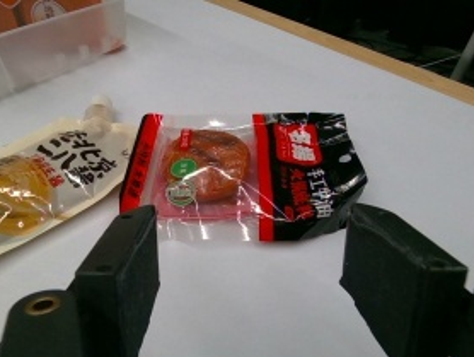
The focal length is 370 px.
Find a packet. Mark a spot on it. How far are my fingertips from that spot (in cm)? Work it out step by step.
Where the fingertips would meet: pixel (250, 226), depth ≈ 11.2 cm
Packet: pixel (254, 176), depth ≈ 23.6 cm
Ahead = object depth − fingertip depth = 23.6 − 11.2 = 12.4 cm
Right of the fingertips ≈ 1.3 cm
Down from the fingertips ≈ -2.4 cm
Distance = √(ahead² + right² + down²) = √(12.4² + 1.3² + (-2.4)²) = 12.7 cm
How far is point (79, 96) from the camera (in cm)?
32.8
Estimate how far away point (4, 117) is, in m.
0.31
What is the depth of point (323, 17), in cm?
157.8
